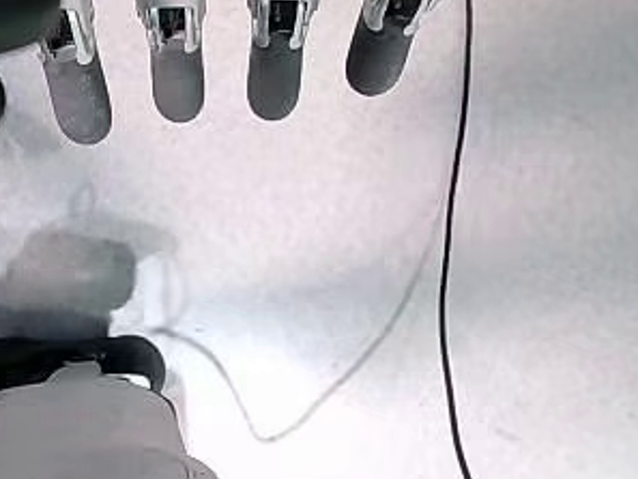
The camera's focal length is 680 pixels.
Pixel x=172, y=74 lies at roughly 18.0 centimetres from the camera.
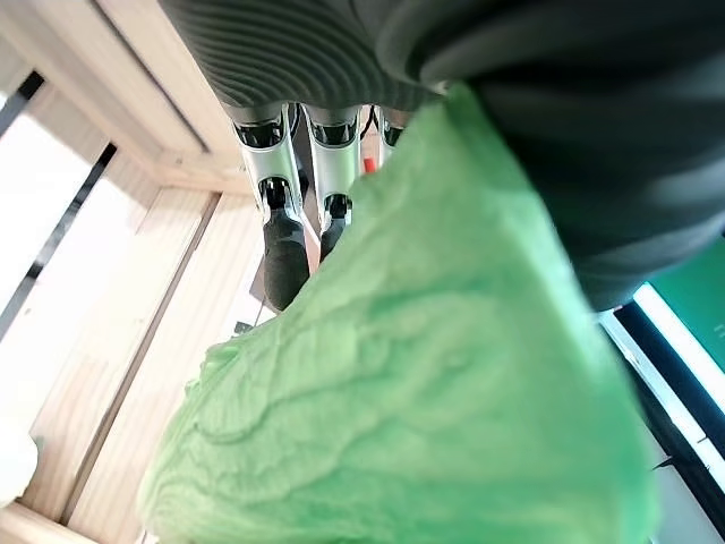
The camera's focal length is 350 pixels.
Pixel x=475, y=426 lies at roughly 5.9 centimetres from the camera.
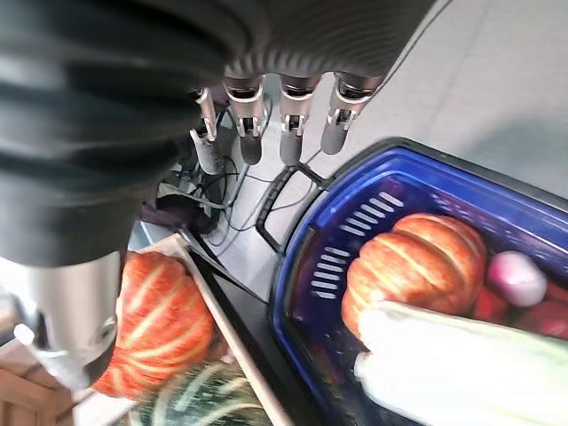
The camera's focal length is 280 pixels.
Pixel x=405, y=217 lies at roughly 43.8 centimetres from the camera.
